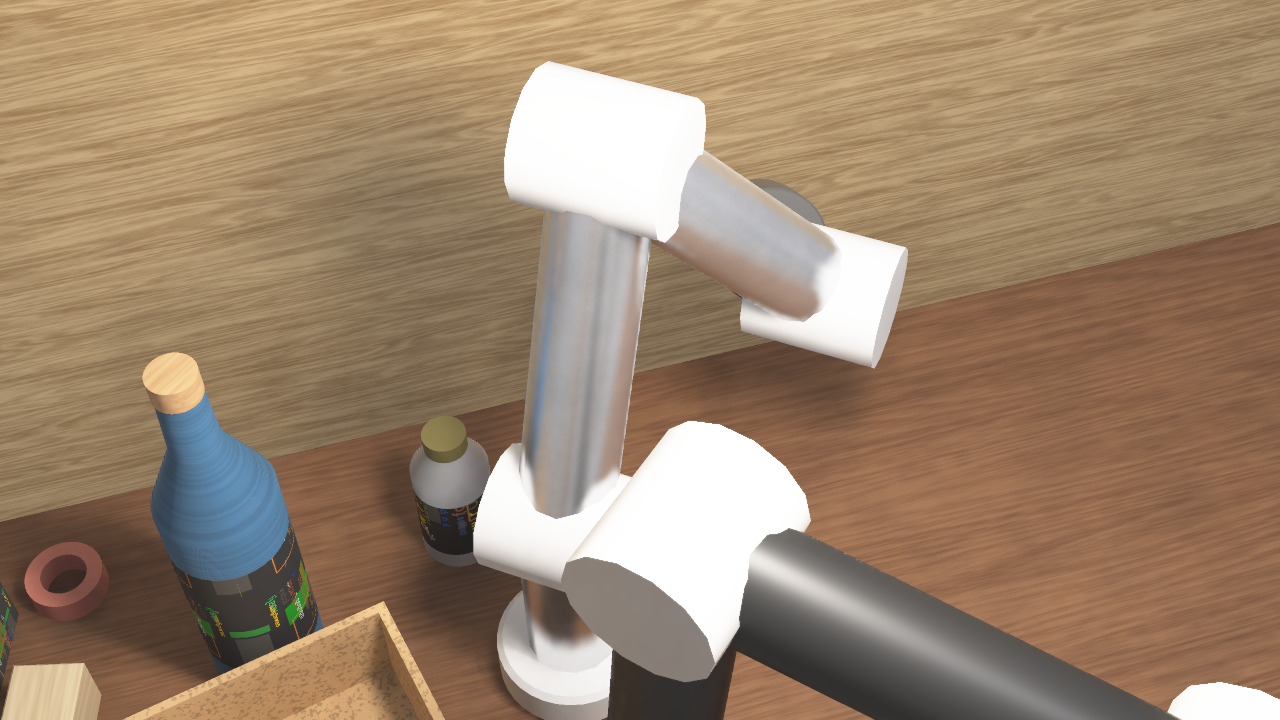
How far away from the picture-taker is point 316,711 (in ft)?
3.634

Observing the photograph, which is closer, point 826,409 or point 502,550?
point 502,550

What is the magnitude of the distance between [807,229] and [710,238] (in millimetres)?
84

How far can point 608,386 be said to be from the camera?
0.927 meters

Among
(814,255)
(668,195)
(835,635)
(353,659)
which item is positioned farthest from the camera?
(353,659)

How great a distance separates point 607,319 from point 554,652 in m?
0.272

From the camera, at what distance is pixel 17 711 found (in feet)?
3.486

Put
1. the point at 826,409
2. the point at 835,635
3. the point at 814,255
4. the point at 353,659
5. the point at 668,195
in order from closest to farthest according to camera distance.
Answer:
the point at 835,635 → the point at 668,195 → the point at 814,255 → the point at 353,659 → the point at 826,409

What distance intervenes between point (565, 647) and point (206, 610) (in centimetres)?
22.6

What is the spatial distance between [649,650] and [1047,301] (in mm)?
716

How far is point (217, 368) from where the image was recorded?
4.905 feet

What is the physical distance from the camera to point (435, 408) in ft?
5.330

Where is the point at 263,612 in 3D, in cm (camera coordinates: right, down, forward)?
(-23.5, 15.8, 103.9)

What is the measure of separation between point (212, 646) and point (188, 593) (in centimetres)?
6.2

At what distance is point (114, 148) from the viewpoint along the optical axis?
1279 mm

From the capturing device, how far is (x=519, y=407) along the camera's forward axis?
1.273m

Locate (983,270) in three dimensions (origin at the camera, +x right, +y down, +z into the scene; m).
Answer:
(0.353, -0.092, 1.709)

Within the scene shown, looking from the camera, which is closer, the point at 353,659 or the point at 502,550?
the point at 502,550

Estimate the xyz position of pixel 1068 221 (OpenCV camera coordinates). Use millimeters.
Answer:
(435, -141, 1688)

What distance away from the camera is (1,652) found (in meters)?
1.127

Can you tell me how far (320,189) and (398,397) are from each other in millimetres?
288

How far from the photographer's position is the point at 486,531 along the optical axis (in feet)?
3.215

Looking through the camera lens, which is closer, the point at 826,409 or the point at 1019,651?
the point at 1019,651
